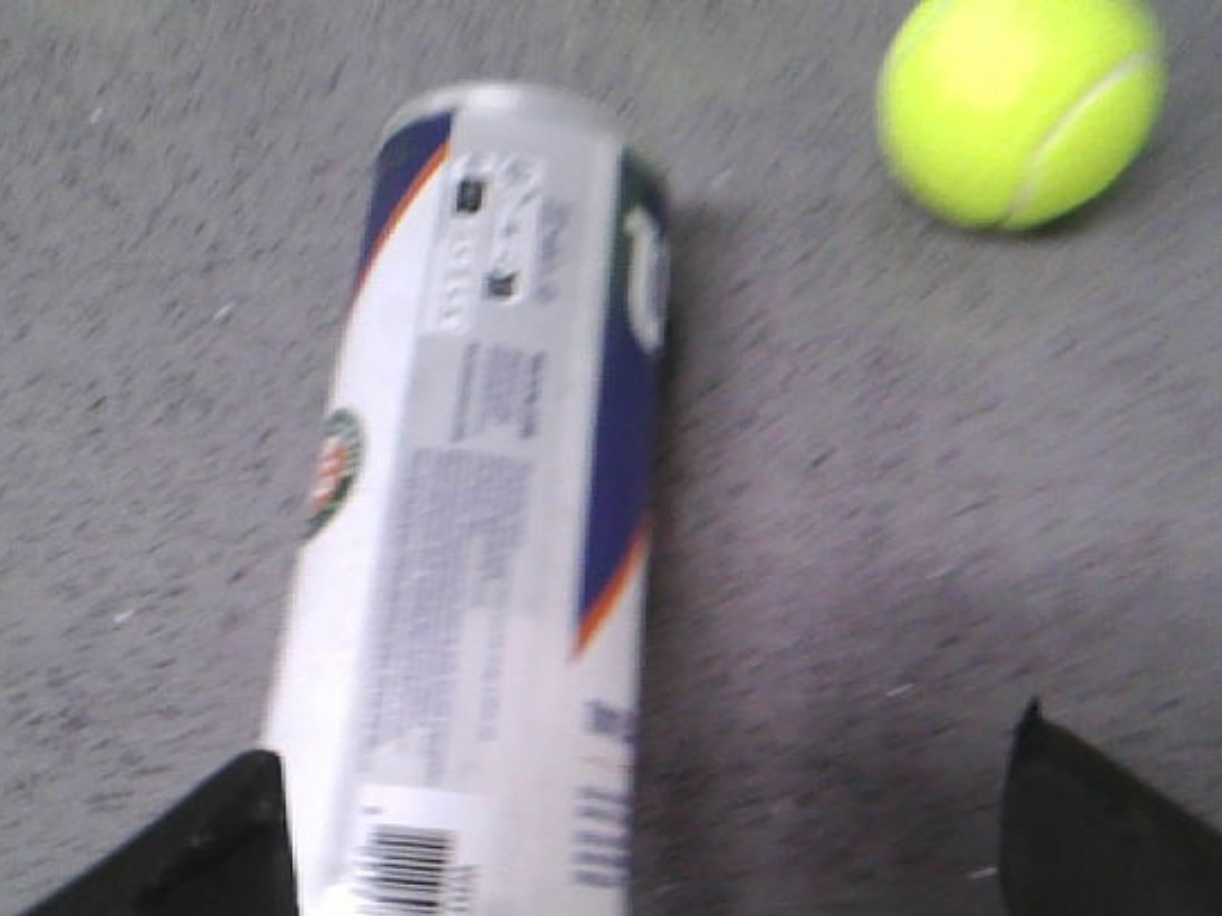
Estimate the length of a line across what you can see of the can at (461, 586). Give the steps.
Real span ≈ 7.1 cm
Endpoints: (296, 575), (642, 598)
Apparent span = sqrt((642 - 296)^2 + (598 - 575)^2) = 347 px
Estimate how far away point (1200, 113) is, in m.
0.321
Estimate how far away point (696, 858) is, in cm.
25.7
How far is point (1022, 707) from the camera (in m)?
0.262
